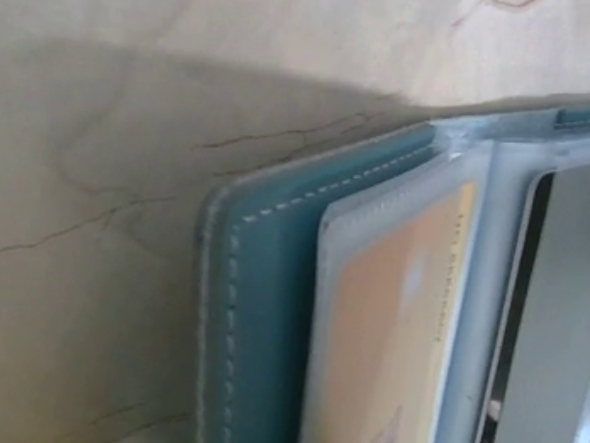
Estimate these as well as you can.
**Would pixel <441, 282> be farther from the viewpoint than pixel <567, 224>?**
Nope.

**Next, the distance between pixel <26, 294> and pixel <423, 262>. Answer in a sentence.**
Pixel <26, 294> and pixel <423, 262> sit about 5.8 centimetres from each other.

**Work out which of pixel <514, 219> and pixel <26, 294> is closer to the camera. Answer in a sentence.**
Between pixel <514, 219> and pixel <26, 294>, the one that comes first in depth is pixel <26, 294>.

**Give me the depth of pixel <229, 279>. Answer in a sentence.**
Looking through the camera, pixel <229, 279> is about 7.0 centimetres away.

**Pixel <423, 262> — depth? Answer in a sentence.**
As far as I can tell, pixel <423, 262> is 10.3 centimetres from the camera.

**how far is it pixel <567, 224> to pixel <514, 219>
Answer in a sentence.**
The 3D distance between pixel <567, 224> and pixel <514, 219> comes to 1.8 centimetres.

